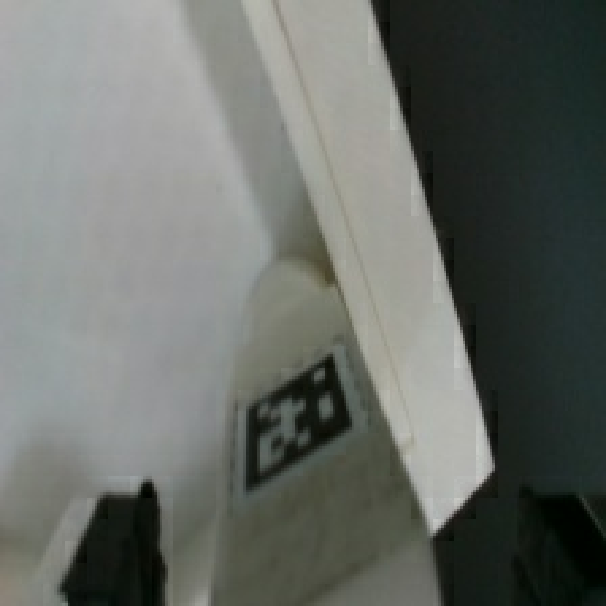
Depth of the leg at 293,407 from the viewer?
8.9 centimeters
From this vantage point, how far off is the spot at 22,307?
13.6 centimeters
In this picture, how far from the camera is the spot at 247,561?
6.8 centimeters
